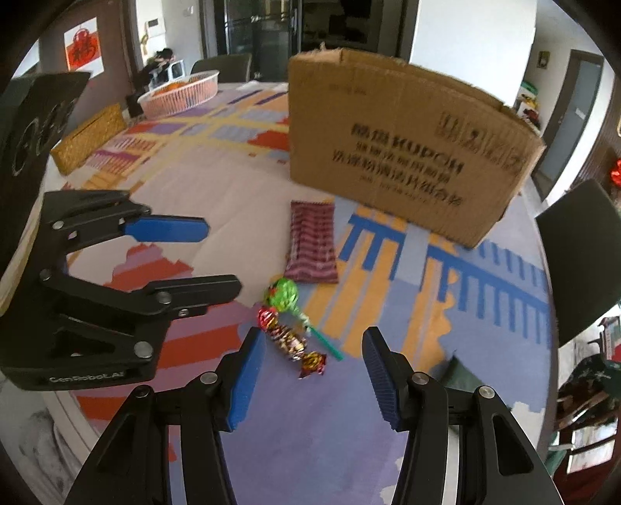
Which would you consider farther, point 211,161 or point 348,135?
point 211,161

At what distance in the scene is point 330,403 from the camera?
0.467ft

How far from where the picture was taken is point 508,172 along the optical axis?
14.1 cm

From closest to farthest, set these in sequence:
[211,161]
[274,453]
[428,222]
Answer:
[274,453]
[428,222]
[211,161]

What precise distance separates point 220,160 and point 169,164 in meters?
0.095

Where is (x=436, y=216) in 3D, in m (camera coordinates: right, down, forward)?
(0.129, -0.038, 0.220)

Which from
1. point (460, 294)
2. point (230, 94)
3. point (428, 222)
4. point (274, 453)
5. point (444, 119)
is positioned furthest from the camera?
point (230, 94)

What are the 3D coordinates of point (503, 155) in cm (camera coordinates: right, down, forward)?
(15.5, -8.2, 13.5)

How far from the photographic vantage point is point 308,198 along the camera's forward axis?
10.46 inches

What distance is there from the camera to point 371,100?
16.3 centimetres

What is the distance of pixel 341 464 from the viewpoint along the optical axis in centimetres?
11.4

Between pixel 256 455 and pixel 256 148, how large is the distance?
1.228 ft

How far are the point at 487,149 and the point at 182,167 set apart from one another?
1.254 feet

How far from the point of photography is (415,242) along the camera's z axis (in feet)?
0.758

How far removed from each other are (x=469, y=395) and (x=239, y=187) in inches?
11.48

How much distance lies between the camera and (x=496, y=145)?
0.133m

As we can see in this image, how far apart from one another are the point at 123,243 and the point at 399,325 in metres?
0.313

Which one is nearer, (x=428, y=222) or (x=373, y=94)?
(x=373, y=94)

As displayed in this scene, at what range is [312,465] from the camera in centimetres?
11.3

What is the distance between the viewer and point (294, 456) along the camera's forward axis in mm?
118

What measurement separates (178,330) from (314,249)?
139 mm

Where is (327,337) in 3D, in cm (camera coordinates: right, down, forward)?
(1.3, 6.4, 17.3)

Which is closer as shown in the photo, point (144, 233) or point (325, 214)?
point (144, 233)
